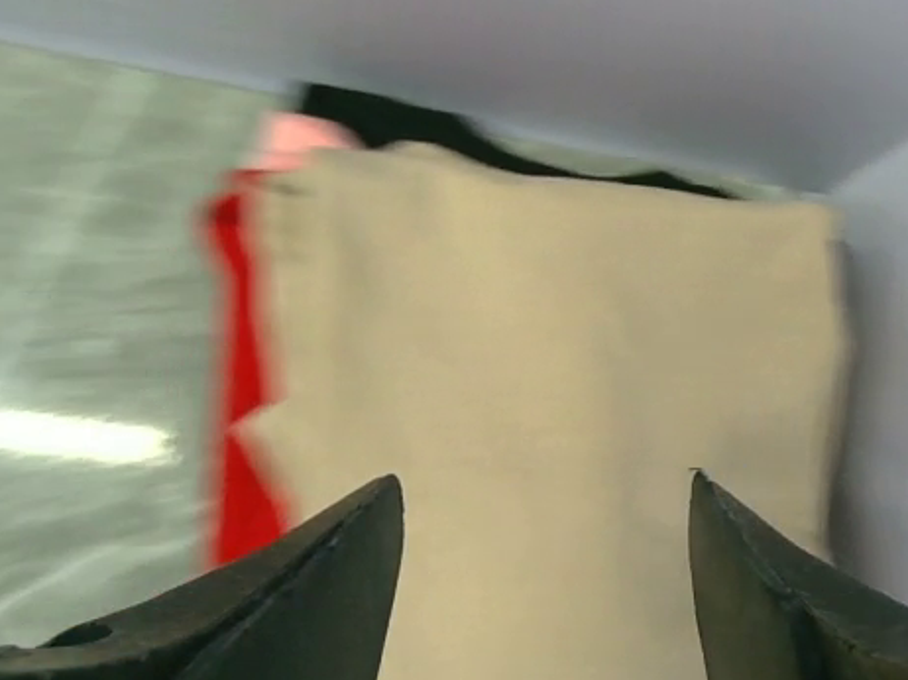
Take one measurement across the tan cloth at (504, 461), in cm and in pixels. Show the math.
Actual size ≈ 24.3 cm
Opposite edges: (251, 447), (826, 481)
Apparent size = √((826 - 251)² + (481 - 447)²) = 576 px
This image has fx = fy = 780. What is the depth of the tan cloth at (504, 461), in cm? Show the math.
Distance = focal length · actual size / apparent size = 780 · 24.3 / 576 = 32.9 cm
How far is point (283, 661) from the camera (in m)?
0.089
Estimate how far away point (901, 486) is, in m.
0.350
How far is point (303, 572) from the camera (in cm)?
9.7
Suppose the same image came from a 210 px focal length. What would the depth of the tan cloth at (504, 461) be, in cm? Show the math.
Distance = focal length · actual size / apparent size = 210 · 24.3 / 576 = 8.9 cm
